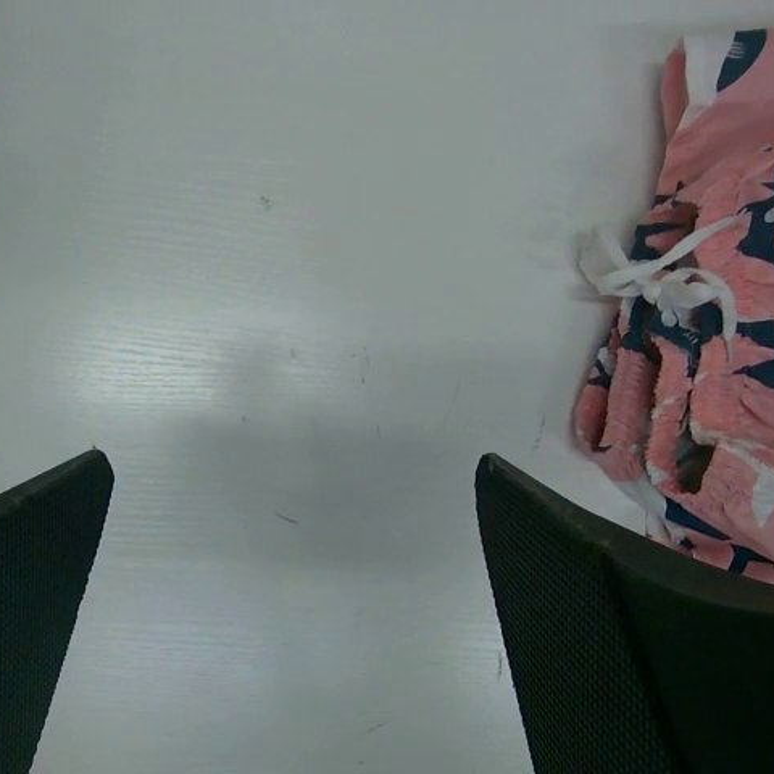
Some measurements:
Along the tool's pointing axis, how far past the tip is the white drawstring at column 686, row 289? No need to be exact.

~16 centimeters

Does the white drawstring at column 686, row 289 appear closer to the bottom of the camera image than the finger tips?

no

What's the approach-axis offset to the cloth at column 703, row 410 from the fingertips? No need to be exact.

~12 centimeters

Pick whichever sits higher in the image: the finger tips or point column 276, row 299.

point column 276, row 299

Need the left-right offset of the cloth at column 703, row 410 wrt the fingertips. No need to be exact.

right by 21 centimeters

